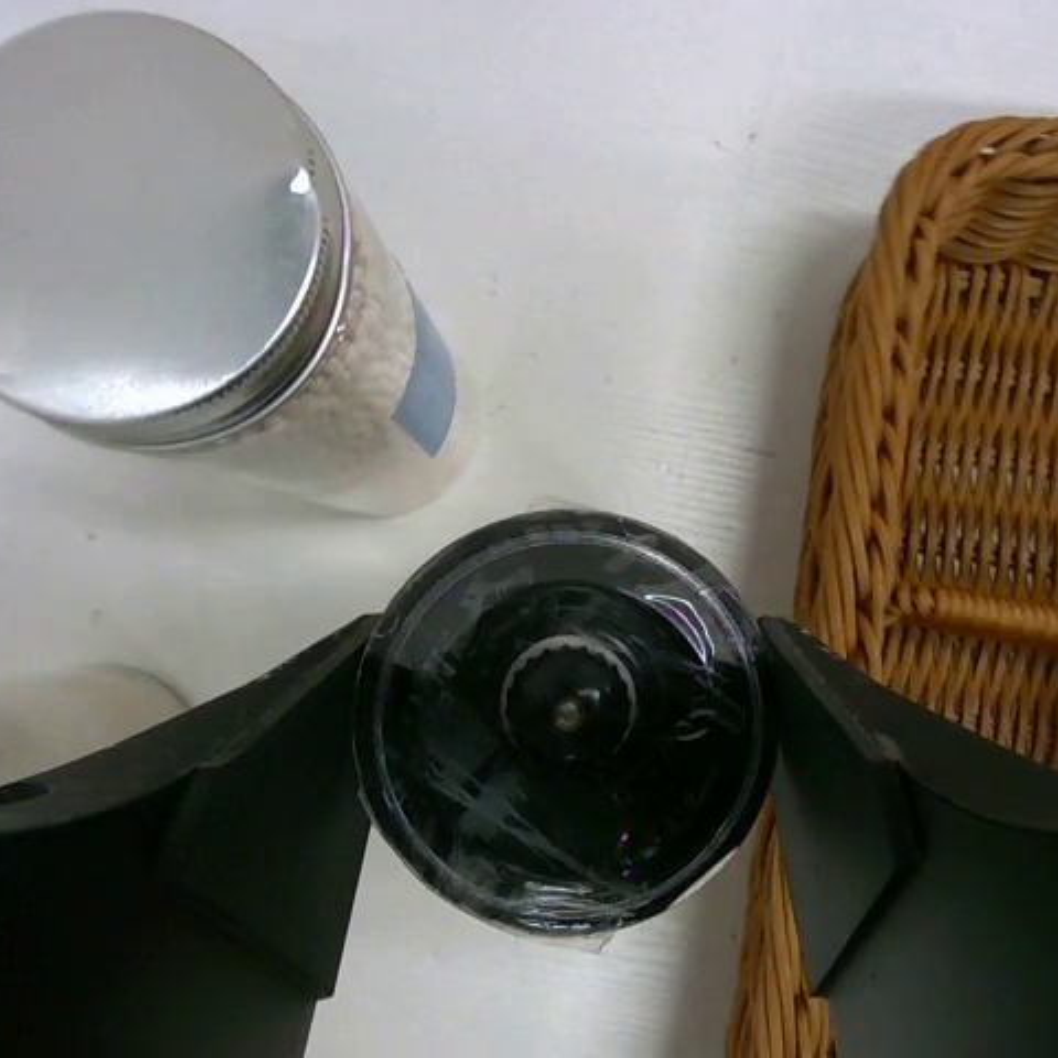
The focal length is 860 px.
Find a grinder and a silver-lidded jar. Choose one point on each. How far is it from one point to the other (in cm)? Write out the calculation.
Grinder: at (565, 721), depth ≈ 12.0 cm
Silver-lidded jar: at (148, 263), depth ≈ 11.5 cm
Difference across the image ≈ 8.4 cm
Depth difference = 12.0 − 11.5 = 0.5 cm
Distance = √(difference across the image² + depth difference²) = √(8.4² + 0.5²) = 8.4 cm
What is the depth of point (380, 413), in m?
0.165
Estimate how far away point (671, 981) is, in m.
0.257
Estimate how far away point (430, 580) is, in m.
0.126
